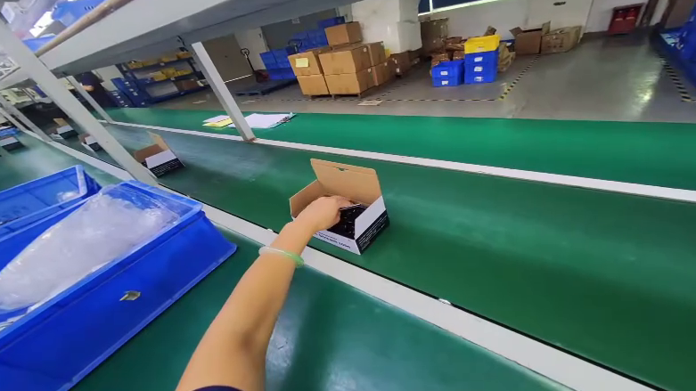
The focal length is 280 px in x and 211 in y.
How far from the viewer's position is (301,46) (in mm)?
4499

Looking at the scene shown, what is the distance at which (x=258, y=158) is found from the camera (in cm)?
103.5

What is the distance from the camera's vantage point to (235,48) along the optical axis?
6.81m

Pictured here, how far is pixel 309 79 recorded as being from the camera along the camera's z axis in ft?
11.54

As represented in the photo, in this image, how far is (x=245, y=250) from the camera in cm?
63.1

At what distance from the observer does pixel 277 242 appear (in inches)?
18.18

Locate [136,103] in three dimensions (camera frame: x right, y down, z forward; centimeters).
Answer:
(-584.3, -334.7, 712.5)

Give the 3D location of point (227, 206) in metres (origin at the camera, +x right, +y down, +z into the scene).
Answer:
(-0.337, 0.036, 0.796)

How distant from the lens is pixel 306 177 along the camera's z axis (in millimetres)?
856

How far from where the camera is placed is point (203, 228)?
1.771 ft

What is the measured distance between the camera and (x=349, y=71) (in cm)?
331.1
